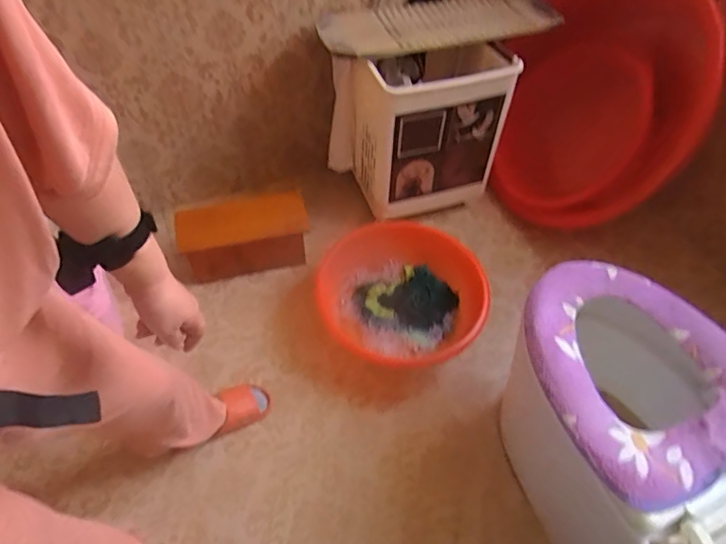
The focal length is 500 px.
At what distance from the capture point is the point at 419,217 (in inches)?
60.28

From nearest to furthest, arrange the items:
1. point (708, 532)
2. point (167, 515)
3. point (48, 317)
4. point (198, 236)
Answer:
point (48, 317) → point (708, 532) → point (167, 515) → point (198, 236)

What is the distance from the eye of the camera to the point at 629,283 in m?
0.93

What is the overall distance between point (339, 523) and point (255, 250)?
2.236 ft

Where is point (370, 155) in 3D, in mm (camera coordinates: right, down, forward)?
(21, -324, 1374)

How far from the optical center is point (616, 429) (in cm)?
75.5

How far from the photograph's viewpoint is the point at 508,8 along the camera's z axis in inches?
54.22

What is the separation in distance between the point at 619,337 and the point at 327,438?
670mm

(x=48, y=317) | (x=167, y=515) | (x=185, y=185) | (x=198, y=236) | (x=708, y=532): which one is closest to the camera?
(x=48, y=317)

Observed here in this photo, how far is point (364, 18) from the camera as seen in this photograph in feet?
4.41

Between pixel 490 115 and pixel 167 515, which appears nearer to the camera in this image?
pixel 167 515

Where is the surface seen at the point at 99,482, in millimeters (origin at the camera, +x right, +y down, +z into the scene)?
(-571, 456, 1072)

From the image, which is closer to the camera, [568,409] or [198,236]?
[568,409]

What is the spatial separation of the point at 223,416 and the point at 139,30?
3.040 feet

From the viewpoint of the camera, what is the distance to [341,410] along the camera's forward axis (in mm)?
1194

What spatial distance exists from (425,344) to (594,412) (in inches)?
21.29

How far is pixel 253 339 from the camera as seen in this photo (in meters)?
1.31

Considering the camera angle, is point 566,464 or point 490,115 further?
point 490,115

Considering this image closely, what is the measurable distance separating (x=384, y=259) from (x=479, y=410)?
495mm

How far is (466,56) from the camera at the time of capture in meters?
1.41

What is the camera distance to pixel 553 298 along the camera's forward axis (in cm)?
89.3

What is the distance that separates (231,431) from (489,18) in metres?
1.25

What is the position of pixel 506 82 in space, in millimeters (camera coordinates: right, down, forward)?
(372, -492, 1281)
